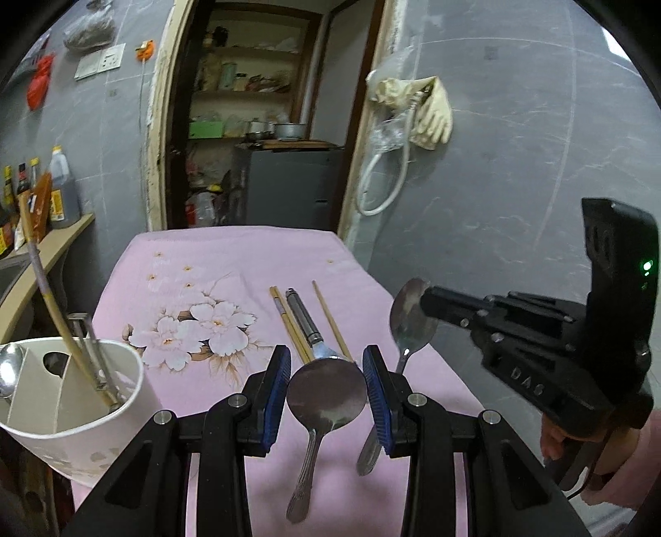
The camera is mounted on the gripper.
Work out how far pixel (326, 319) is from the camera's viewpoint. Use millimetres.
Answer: approximately 357 millimetres
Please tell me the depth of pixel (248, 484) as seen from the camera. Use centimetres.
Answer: approximately 16.1 centimetres
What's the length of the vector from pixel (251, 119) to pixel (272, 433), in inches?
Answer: approximately 84.2 inches
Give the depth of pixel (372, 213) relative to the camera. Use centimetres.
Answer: approximately 85.1 centimetres
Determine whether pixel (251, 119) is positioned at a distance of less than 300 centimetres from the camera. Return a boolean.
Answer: true
